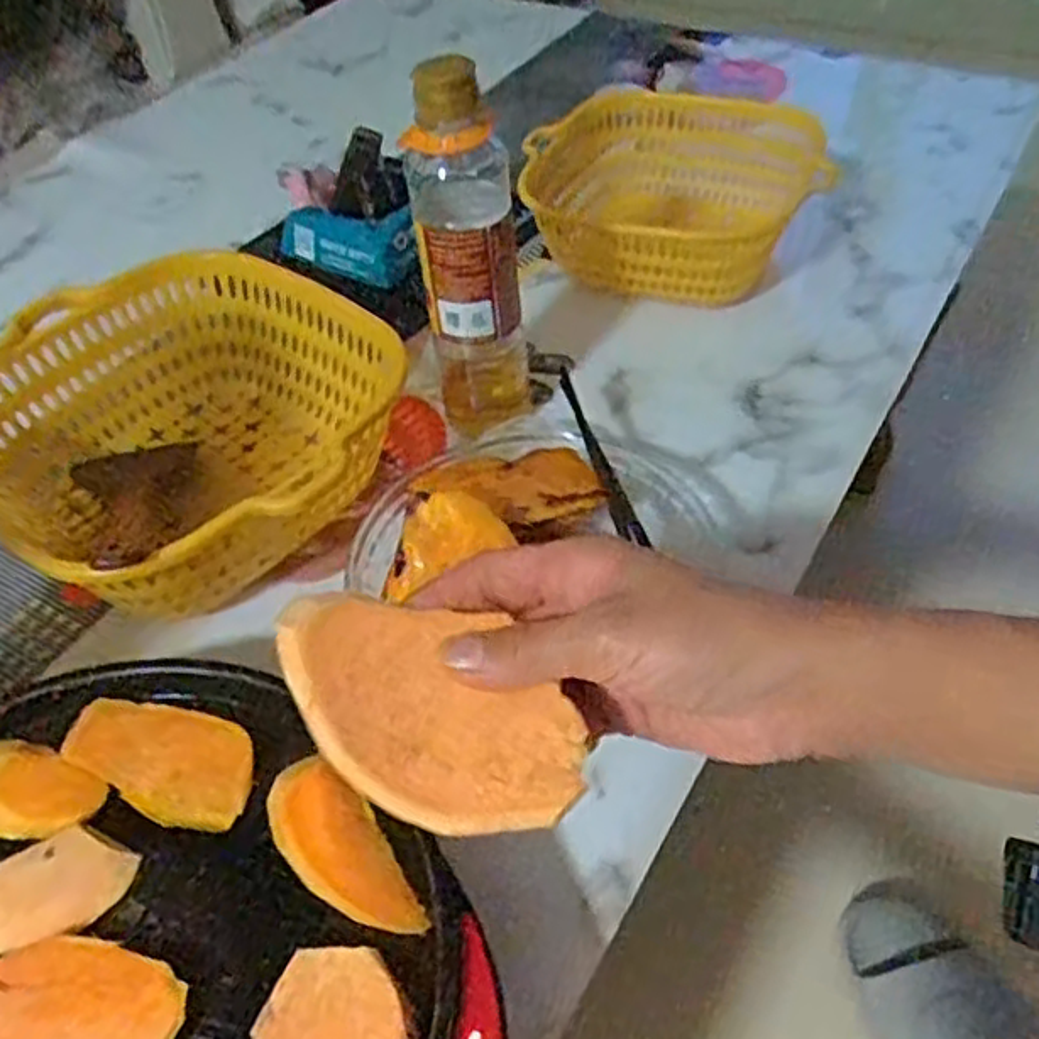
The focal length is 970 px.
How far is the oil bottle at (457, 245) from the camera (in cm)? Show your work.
Edges: (436, 56), (496, 424)
Physical size: about 21.2 cm
Size in pixels = sqrt((496 - 436)^2 + (424 - 56)^2) = 373 px
Depth = focal length * physical size / size in pixels = 970 * 21.2 / 373 = 55.1 cm
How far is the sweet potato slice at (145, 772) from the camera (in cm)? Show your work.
Edges: (69, 730), (251, 791)
Physical size: about 8.3 cm
Size in pixels = sqrt((251 - 69)^2 + (791 - 730)^2) = 192 px
Depth = focal length * physical size / size in pixels = 970 * 8.3 / 192 = 41.9 cm
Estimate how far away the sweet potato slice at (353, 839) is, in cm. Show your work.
Edges: (308, 757), (403, 935)
Physical size: about 7.8 cm
Size in pixels = sqrt((403 - 308)^2 + (935 - 757)^2) = 202 px
Depth = focal length * physical size / size in pixels = 970 * 7.8 / 202 = 37.5 cm
